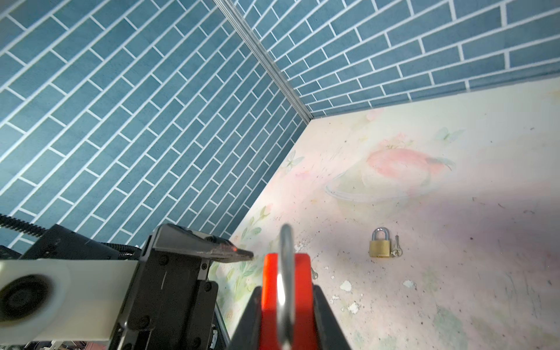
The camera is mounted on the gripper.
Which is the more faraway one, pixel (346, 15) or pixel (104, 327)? pixel (346, 15)
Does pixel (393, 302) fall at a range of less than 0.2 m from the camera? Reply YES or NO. NO
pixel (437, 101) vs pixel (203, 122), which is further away pixel (203, 122)
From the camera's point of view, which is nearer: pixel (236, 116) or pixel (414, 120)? pixel (414, 120)
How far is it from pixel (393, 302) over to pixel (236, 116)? roughly 0.70 m
